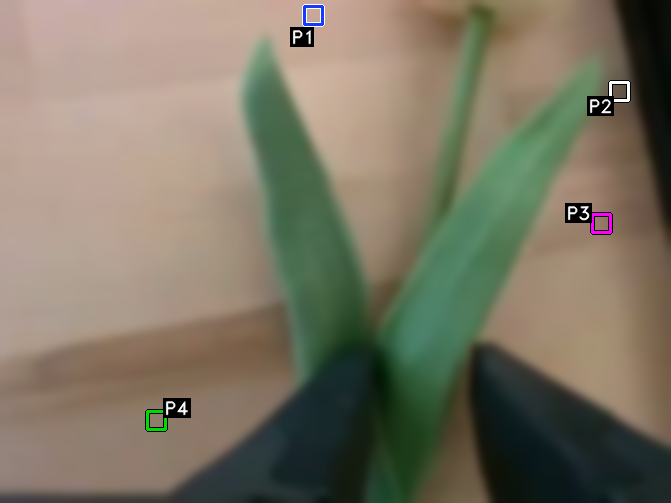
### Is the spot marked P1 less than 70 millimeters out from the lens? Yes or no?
no

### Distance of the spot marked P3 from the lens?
117 millimeters

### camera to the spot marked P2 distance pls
122 millimeters

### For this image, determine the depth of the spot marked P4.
108 millimeters

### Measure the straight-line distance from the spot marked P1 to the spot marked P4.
83 millimeters

